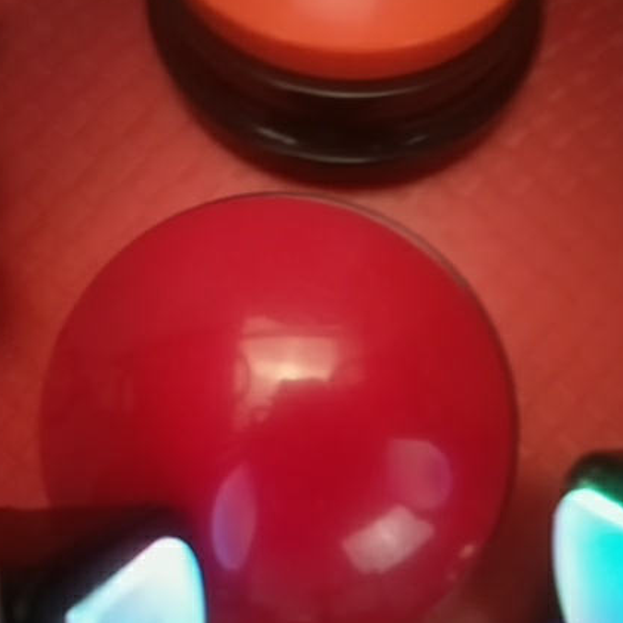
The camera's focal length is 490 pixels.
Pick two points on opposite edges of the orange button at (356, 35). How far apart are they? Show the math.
Actual size: about 4.7 cm
Opposite edges: (221, 35), (484, 35)
Apparent size = 484 - 221 = 263 px
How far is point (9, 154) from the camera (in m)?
0.100
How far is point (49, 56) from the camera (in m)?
0.103
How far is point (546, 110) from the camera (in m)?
0.117
